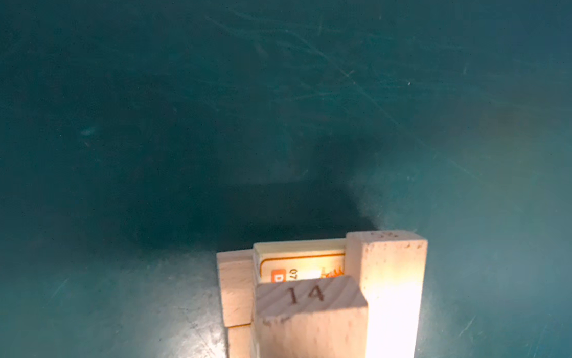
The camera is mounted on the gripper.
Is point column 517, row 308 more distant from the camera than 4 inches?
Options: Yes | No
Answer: Yes
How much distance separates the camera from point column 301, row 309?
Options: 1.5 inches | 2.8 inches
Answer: 2.8 inches
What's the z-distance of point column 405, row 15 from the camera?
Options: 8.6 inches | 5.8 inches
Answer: 5.8 inches
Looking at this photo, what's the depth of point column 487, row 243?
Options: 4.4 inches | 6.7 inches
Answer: 6.7 inches
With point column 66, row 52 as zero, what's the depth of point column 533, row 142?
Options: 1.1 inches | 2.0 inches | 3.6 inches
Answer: 2.0 inches
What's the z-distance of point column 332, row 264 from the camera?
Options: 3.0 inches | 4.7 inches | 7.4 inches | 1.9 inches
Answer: 4.7 inches
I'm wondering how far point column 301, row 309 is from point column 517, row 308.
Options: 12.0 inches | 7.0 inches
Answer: 7.0 inches
